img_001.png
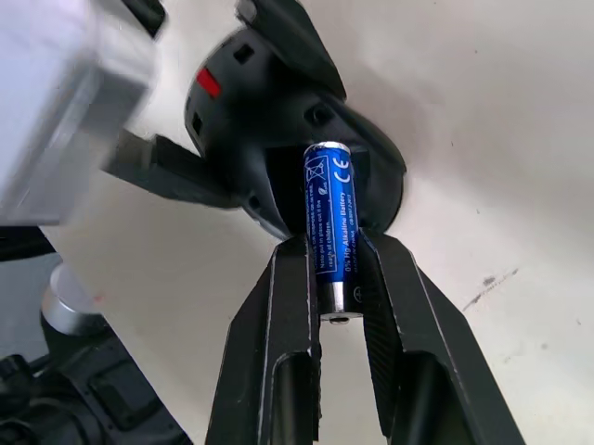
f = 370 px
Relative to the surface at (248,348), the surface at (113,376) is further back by 10.3 in.
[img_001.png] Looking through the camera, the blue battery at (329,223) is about 3.7 in away.
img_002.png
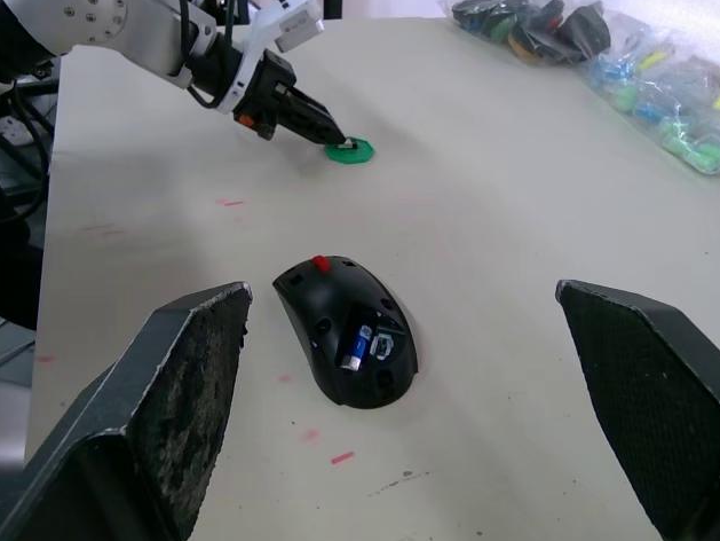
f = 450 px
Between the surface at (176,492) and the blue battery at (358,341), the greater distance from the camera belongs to the blue battery at (358,341).
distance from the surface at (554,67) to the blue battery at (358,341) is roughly 23.7 in
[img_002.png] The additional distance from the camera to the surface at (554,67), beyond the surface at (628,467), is 22.3 in.
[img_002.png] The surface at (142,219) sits 13.3 in from the camera.
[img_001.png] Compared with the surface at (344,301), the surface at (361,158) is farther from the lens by 1.7 in.
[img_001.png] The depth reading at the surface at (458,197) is 5.6 in.
